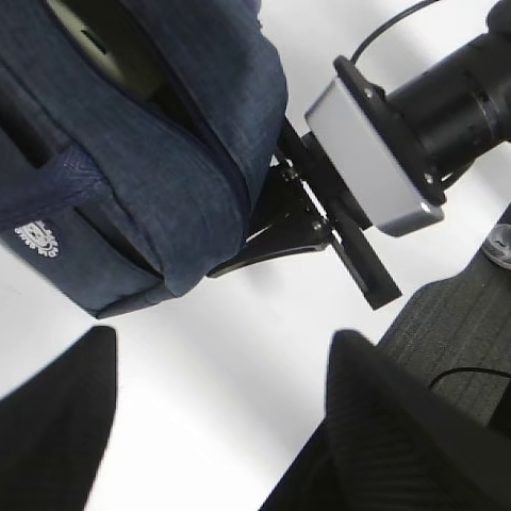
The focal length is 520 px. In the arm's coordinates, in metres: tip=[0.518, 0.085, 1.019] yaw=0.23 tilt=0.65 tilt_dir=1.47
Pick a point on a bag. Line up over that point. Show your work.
Bag: pixel (143, 128)
Going straight down, the gripper lands at: (131, 369)
Gap right in the image: about -0.017 m (as if seen from straight overhead; perspective puts the point's pixel right of the landing spot)
Gap up in the image: about 0.083 m
Image right, in the arm's axes = (cos(yaw), sin(yaw)) = (cos(0.23), sin(0.23)) = (0.974, 0.228)
Image up, in the arm's axes = (-sin(yaw), cos(yaw)) = (-0.228, 0.974)
Move = gap right * image right + gap up * image up = -0.017 * (0.974, 0.228) + 0.083 * (-0.228, 0.974) = (-0.035, 0.077) m
Target = tip + move = (0.518, 0.085) + (-0.035, 0.077) = (0.483, 0.162) m
Length of the move = sqrt((-0.035)^2 + 0.077^2) = 0.085 m
Lined up to begin with (within 0.02 m)? 0.085 >= 0.02, so no
